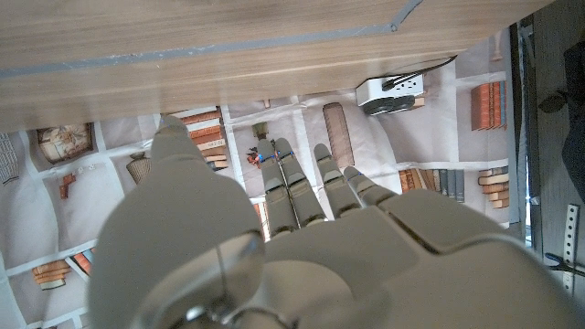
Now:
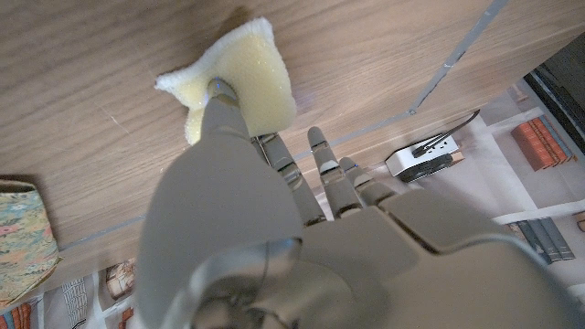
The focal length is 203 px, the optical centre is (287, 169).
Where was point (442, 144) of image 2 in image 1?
[411, 84]
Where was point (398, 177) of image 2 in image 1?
[362, 108]
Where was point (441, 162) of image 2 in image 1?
[403, 101]
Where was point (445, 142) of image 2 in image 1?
[415, 82]
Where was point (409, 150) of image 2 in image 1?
[381, 81]
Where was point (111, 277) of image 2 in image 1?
[43, 140]
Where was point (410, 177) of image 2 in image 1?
[373, 109]
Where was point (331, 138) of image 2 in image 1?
[305, 30]
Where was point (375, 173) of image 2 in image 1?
[343, 98]
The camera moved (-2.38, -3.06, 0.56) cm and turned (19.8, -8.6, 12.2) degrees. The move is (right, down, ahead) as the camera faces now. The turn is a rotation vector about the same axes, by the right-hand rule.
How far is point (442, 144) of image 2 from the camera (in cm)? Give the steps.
Match in image 1: (411, 84)
Lens distortion: small, but non-square pixels can throw off triangulation
Depth ~ 48.0 cm
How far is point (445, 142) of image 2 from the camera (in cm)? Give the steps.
Match in image 1: (415, 82)
Lens distortion: small, but non-square pixels can throw off triangulation
Depth ~ 48.1 cm
